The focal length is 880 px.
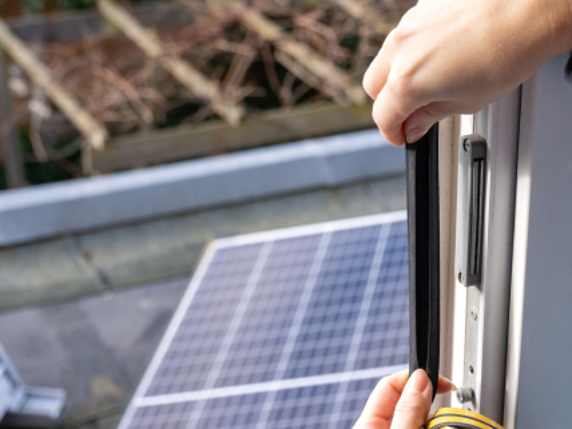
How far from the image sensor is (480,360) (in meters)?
0.72

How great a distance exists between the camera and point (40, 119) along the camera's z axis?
576 centimetres

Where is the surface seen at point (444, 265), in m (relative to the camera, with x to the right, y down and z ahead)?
(0.13, 0.04, 0.73)

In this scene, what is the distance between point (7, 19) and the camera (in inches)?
243

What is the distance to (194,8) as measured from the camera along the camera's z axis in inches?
192

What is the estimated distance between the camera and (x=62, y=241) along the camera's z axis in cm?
338

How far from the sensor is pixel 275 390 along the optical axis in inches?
71.3

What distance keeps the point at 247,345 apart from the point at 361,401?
33 centimetres

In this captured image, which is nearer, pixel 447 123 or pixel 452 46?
pixel 452 46

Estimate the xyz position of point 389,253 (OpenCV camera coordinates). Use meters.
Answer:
(0.24, 0.09, 2.06)

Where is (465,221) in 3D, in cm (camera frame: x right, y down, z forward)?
(14, 0, 67)

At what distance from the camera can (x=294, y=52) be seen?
171 inches

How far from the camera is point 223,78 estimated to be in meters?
4.80

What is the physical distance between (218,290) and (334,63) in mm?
2810

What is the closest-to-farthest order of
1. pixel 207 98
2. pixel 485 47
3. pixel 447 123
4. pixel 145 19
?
pixel 485 47
pixel 447 123
pixel 207 98
pixel 145 19

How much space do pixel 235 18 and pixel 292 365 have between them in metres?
3.25

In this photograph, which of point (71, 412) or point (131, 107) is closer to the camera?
point (71, 412)

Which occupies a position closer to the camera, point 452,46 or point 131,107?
point 452,46

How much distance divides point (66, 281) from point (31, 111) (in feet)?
9.55

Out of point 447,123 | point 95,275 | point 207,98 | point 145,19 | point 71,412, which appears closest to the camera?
point 447,123

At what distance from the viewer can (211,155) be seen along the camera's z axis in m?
4.20

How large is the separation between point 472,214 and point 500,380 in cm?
16

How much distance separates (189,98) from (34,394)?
7.25 ft
